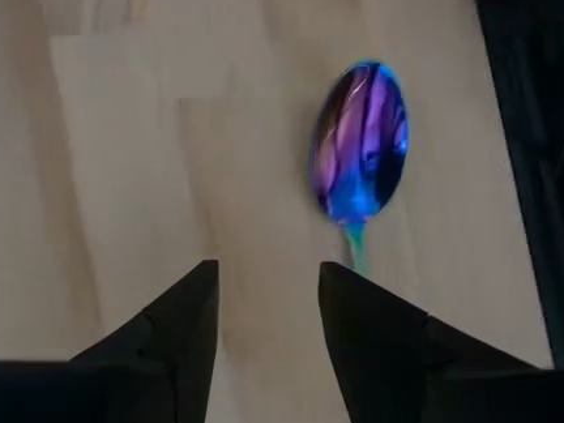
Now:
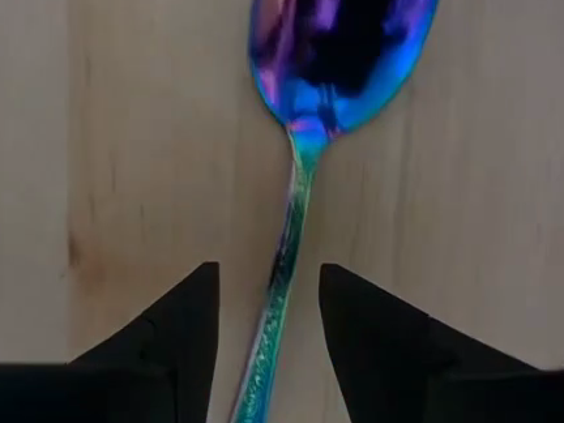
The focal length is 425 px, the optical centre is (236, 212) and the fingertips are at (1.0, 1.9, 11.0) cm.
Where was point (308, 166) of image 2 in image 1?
[357, 238]
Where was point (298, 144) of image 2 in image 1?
[347, 229]
